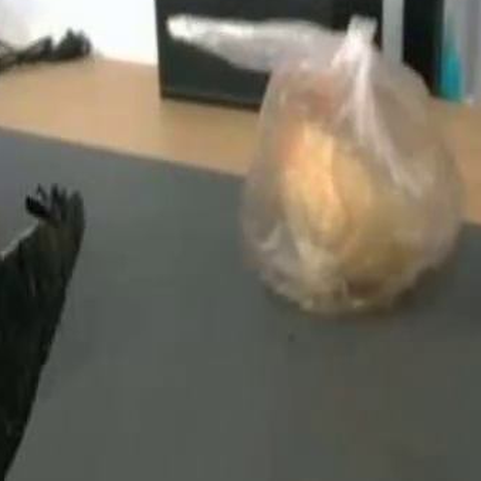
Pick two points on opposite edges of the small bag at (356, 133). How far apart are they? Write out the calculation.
Real span ≈ 9.2 cm
Endpoints: (248, 172), (430, 107)
Span in the image = √((430 − 248)² + (172 − 107)²) = 193 px
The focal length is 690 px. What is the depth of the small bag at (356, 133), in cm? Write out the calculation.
Distance from the camera = focal length × real span ÷ span in the image = 690 × 9.2 ÷ 193 = 32.9 cm
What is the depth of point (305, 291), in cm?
34.1
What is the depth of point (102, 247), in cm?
42.7
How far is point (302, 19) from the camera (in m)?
0.617
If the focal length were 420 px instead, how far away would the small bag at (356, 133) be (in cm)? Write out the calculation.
Distance from the camera = focal length × real span ÷ span in the image = 420 × 9.2 ÷ 193 = 20.0 cm
